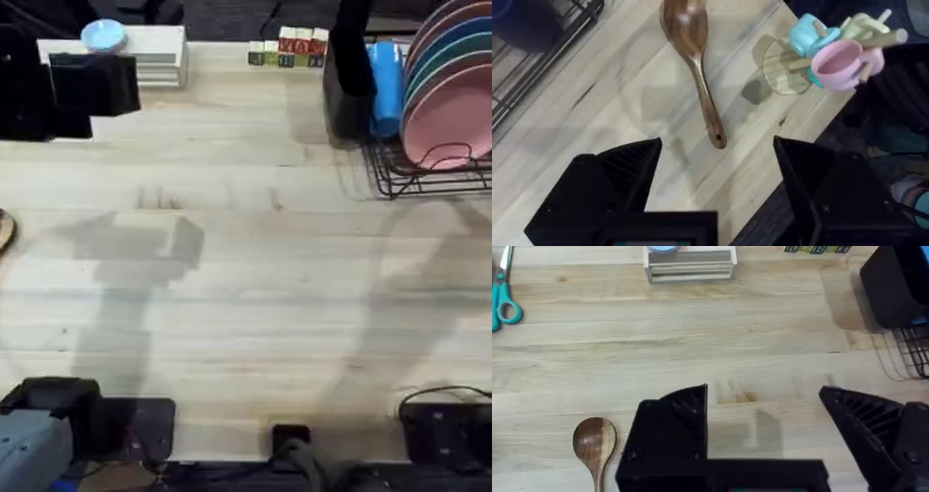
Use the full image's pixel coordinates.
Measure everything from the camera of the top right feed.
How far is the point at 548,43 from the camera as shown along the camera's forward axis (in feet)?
1.046

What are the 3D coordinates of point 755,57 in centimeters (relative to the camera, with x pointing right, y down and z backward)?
(7.3, -10.7, -43.2)

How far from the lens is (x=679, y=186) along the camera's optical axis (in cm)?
41.6

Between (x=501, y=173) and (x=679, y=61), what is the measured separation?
0.300 meters

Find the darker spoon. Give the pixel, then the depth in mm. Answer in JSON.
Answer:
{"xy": [692, 61], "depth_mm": 384}

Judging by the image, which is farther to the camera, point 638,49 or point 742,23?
point 742,23

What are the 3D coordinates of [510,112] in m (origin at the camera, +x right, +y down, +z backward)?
(-0.282, -0.009, -0.345)

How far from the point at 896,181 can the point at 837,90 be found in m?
2.564

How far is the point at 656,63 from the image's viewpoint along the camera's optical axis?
39.0 cm

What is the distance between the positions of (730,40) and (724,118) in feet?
0.434

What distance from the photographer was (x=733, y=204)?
1.457ft

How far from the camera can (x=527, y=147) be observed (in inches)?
13.94

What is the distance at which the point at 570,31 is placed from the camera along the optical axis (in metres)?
0.334

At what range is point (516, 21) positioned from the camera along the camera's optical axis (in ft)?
0.819

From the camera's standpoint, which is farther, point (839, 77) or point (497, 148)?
point (497, 148)

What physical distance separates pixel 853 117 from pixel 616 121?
1534 mm

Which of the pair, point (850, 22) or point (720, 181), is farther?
point (720, 181)

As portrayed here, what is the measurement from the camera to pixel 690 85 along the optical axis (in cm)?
40.7
